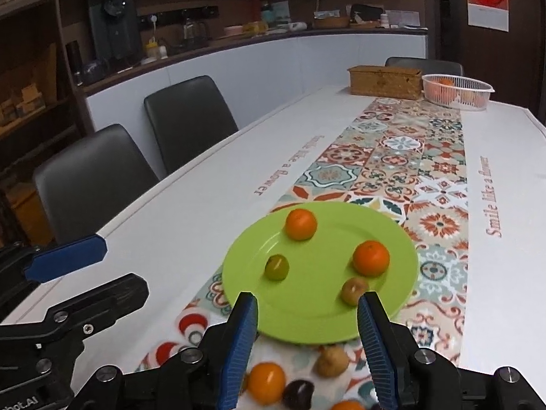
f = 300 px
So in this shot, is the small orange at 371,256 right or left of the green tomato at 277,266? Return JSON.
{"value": "right"}
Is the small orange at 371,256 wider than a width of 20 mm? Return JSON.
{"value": true}
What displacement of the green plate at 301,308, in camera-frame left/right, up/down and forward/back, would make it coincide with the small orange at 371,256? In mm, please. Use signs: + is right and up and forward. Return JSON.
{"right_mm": 72, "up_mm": 52, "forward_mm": 12}
